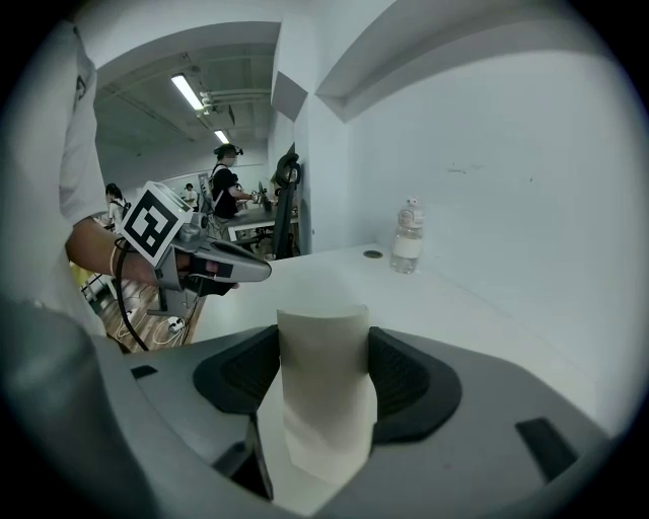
In terms of distance to the camera, which is greater: the white paper cup at column 323, row 390 or pixel column 441, row 234? pixel column 441, row 234
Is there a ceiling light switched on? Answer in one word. Yes
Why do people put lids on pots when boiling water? A lid traps heat, so the water boils faster.
please estimate depth for pixel column 459, row 224
Answer in inches. Just the number. 11.4
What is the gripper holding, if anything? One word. Cup
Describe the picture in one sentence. A gripper with black fingers holds a pale object over a white table, with a person using another handheld device on the left and people working in the background.
Camera-to-pixel column 202, row 239 range, in inches? Just the number. 6.4
